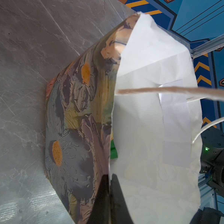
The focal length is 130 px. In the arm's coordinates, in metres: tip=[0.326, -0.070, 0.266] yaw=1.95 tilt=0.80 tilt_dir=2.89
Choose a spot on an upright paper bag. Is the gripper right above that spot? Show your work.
Upright paper bag: pixel (74, 116)
Spot straight below the gripper: (96, 174)
Offset right in the image ≈ -0.012 m
Offset up in the image ≈ 0.051 m
Image right, in the arm's axes = (cos(yaw), sin(yaw)) = (cos(1.95), sin(1.95)) = (-0.370, 0.929)
Image up, in the arm's axes = (-sin(yaw), cos(yaw)) = (-0.929, -0.370)
Move = offset right · image right + offset up · image up = -0.012 · (-0.370, 0.929) + 0.051 · (-0.929, -0.370) = (-0.043, -0.030) m
New position = tip + move = (0.326, -0.070) + (-0.043, -0.030) = (0.283, -0.100) m
Distance to move = √((-0.043)² + (-0.030)²) = 0.052 m
Lined up (within 0.02 m)? 0.052 ≥ 0.02, so no
